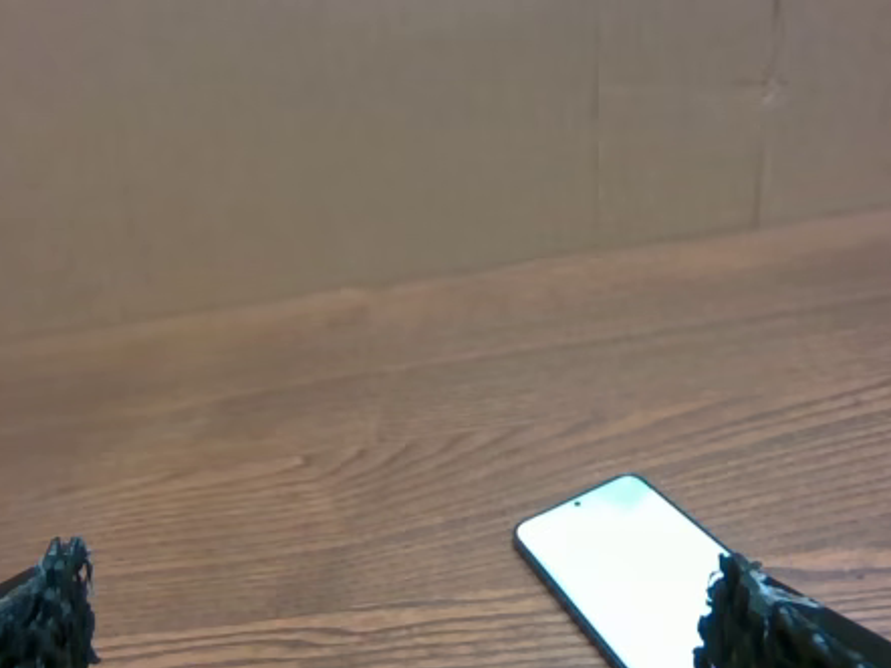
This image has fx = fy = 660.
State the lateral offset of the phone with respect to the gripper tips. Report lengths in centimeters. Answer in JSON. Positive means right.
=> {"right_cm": 10}
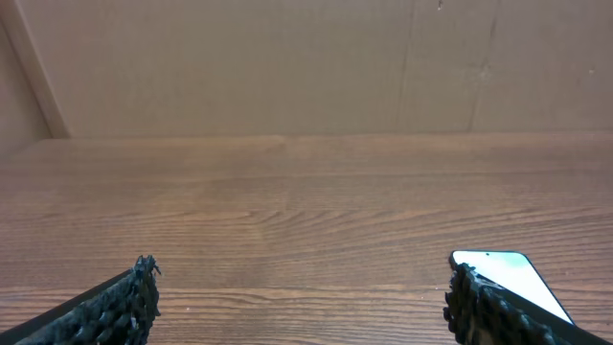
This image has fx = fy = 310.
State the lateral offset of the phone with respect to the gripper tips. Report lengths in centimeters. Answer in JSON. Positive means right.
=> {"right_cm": 20}
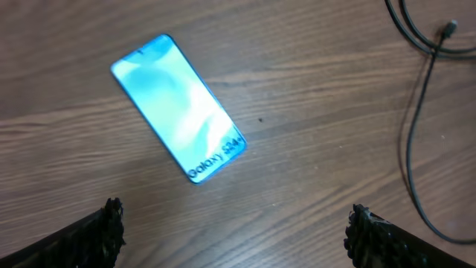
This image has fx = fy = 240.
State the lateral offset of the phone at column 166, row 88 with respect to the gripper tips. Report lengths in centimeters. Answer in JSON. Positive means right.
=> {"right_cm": -8}
